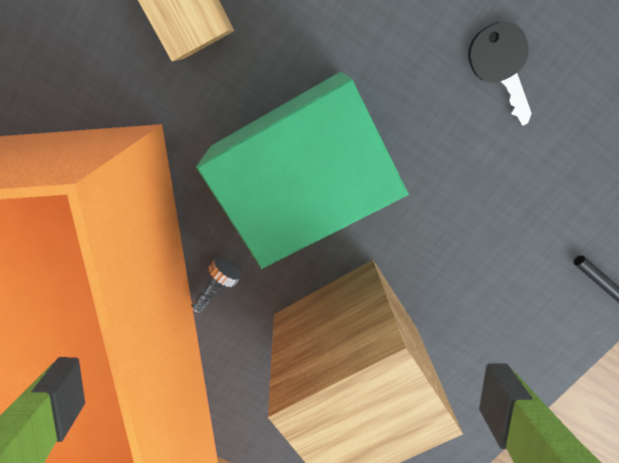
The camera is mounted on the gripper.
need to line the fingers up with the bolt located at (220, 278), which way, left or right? left
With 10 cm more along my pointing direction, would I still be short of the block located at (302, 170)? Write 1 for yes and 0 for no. 0
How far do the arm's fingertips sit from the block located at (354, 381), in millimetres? 41
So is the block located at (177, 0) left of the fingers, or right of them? left
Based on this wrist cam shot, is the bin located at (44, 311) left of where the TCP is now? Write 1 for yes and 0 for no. 1
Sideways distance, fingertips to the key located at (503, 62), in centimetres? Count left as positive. -8.5
